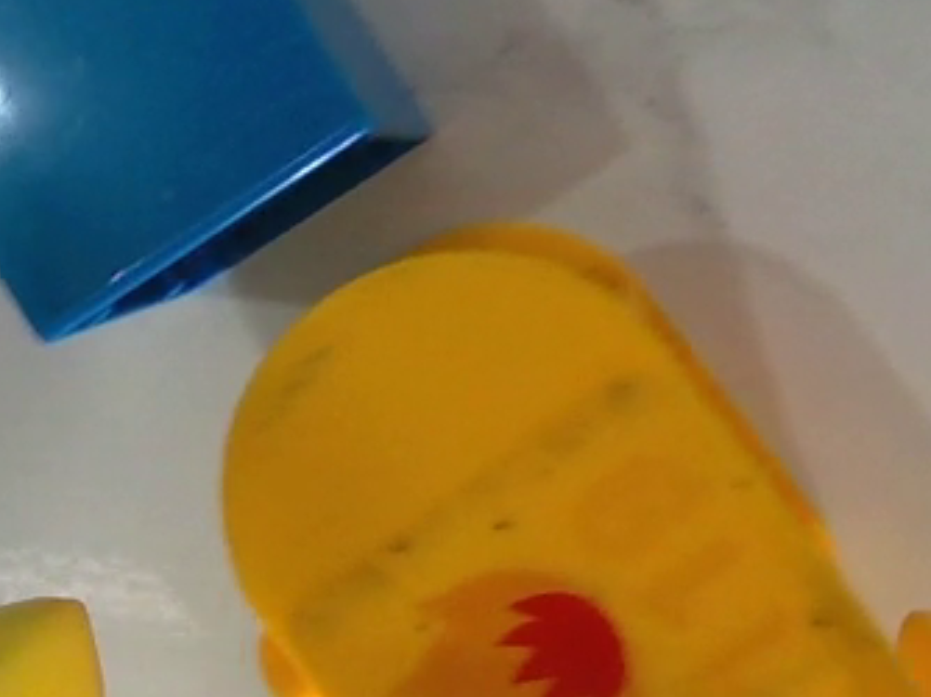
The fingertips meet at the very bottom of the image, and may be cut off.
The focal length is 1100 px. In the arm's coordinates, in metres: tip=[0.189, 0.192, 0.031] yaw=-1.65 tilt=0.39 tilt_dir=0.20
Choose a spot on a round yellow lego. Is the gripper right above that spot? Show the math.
Round yellow lego: pixel (547, 639)
Spot straight below the gripper: (497, 666)
Offset right in the picture ~ 0.006 m
Offset up in the picture ~ 0.006 m
Picture right, in the arm's axes = (cos(yaw), sin(yaw)) = (cos(-1.65), sin(-1.65)) = (-0.079, -0.997)
Picture up, in the arm's axes = (-sin(yaw), cos(yaw)) = (0.997, -0.079)
Move = offset right * picture right + offset up * picture up = 0.006 * (-0.079, -0.997) + 0.006 * (0.997, -0.079) = (0.006, -0.006) m
Goal = tip + move = (0.189, 0.192) + (0.006, -0.006) = (0.195, 0.186) m
Length of the move = sqrt(0.006**2 + (-0.006)**2) = 0.008 m
Lined up (within 0.02 m)? 0.008 < 0.02, so yes
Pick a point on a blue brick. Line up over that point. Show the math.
Blue brick: pixel (101, 140)
Spot straight below the gripper: (497, 666)
Offset right in the picture ~ -0.029 m
Offset up in the picture ~ 0.044 m
Picture right, in the arm's axes = (cos(yaw), sin(yaw)) = (cos(-1.65), sin(-1.65)) = (-0.079, -0.997)
Picture up, in the arm's axes = (-sin(yaw), cos(yaw)) = (0.997, -0.079)
Move = offset right * picture right + offset up * picture up = -0.029 * (-0.079, -0.997) + 0.044 * (0.997, -0.079) = (0.046, 0.025) m
Goal = tip + move = (0.189, 0.192) + (0.046, 0.025) = (0.235, 0.217) m
Length of the move = sqrt(0.046**2 + 0.025**2) = 0.052 m
Lined up to begin with (within 0.02 m)? 0.052 >= 0.02, so no
